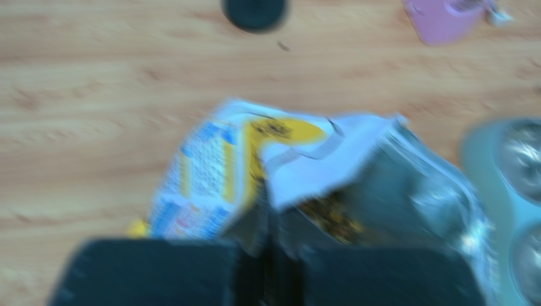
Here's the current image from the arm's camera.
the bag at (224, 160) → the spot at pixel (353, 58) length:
39 centimeters.
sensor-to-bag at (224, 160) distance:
16 centimeters.
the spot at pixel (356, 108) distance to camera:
45 centimeters.
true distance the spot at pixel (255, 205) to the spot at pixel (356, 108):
38 centimeters.
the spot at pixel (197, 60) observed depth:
45 centimeters.
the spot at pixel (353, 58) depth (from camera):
47 centimeters.
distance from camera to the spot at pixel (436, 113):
46 centimeters.
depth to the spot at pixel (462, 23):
46 centimeters.
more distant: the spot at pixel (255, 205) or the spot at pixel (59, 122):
The spot at pixel (59, 122).
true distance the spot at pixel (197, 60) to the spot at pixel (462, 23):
44 centimeters.
